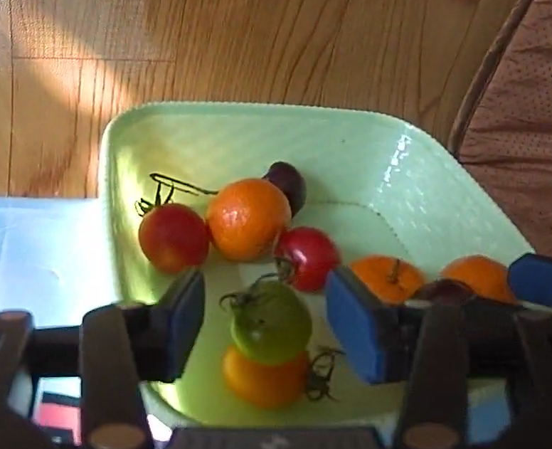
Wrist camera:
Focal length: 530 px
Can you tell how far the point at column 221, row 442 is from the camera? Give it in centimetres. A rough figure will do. 6 centimeters
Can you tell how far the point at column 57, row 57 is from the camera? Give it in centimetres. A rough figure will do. 25 centimeters
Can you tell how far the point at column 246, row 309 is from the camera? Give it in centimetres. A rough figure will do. 15 centimeters
